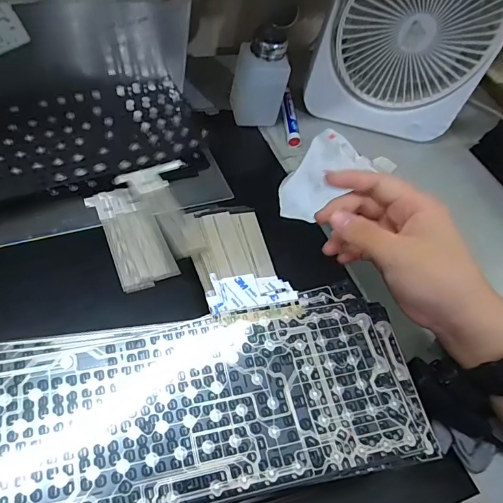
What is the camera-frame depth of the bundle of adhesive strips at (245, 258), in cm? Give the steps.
Edges: (222, 211), (257, 310)
True size parallel to the image plane ≈ 9.2 cm
Apparent size = √((257 − 222)² + (310 − 211)²) = 105 px
Focal length ≈ 400 px
Distance = focal length × true size ÷ apparent size = 400 × 9.2 ÷ 105 = 35.0 cm
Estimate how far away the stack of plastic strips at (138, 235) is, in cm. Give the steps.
Edges: (112, 190), (154, 285)
True size parallel to the image plane ≈ 10.0 cm
Apparent size = √((154 − 112)² + (285 − 190)²) = 104 px
Distance = focal length × true size ÷ apparent size = 400 × 10.0 ÷ 104 = 38.5 cm
